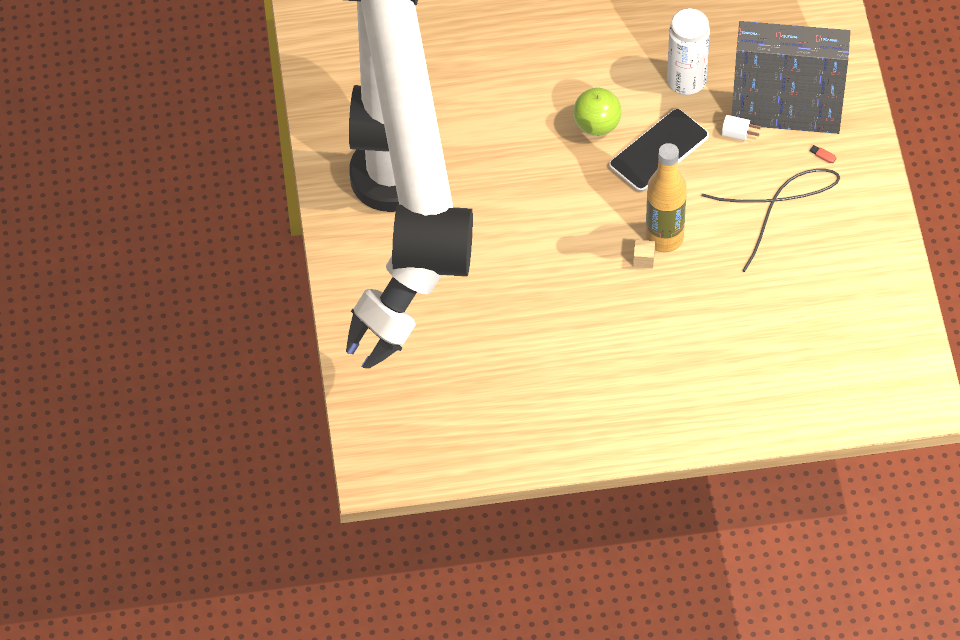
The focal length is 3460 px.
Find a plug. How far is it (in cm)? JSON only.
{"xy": [738, 128], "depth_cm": 546.1}
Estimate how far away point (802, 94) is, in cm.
541.1
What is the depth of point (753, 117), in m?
5.48
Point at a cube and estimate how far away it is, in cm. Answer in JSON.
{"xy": [644, 254], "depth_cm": 533.7}
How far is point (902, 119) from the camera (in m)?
6.54
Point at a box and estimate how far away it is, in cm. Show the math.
Position in the image: (790, 76)
Edge pixels: (735, 72), (845, 82)
Size in pixels = sqrt((845 - 735)**2 + (82 - 72)**2) = 110 px
Physical size ~ 17.1 cm
Depth = focal length * physical size / size in pixels = 3460 * 17.1 / 110 = 537.9 cm
